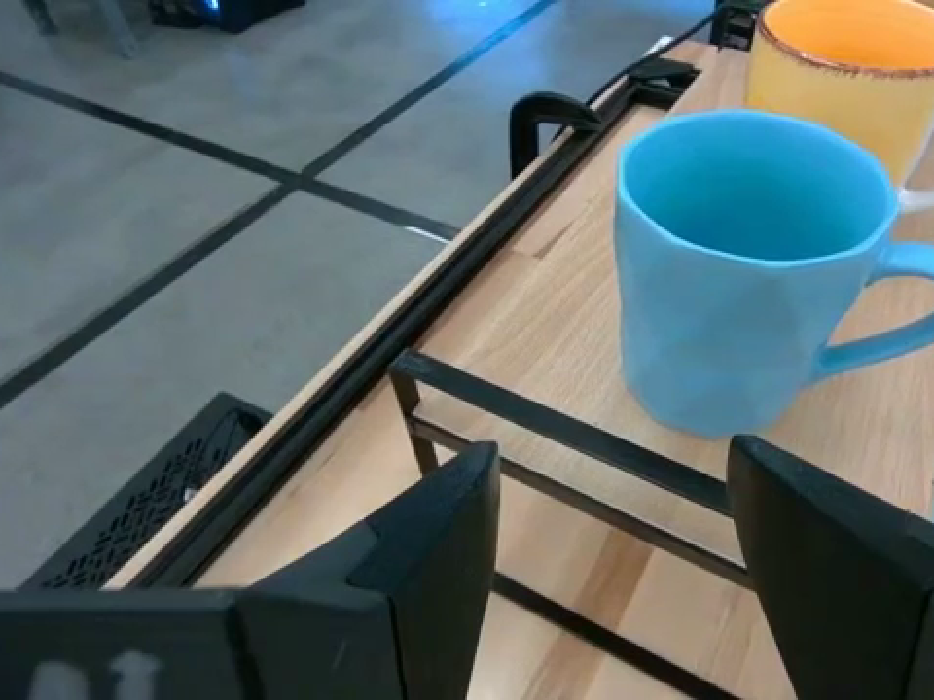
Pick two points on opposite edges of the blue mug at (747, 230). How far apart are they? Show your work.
Actual span ≈ 10.7 cm
Opposite edges: (690, 116), (821, 378)
Span in pixels = √((821 − 690)² + (378 − 116)²) = 293 px
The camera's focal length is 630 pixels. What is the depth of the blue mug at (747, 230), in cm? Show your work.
Distance from the camera = focal length × actual span / span in pixels = 630 × 10.7 / 293 = 23.0 cm
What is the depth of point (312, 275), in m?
1.79
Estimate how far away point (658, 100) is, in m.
0.72
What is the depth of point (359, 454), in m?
0.42
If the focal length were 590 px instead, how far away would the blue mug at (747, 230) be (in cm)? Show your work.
Distance from the camera = focal length × actual span / span in pixels = 590 × 10.7 / 293 = 21.5 cm
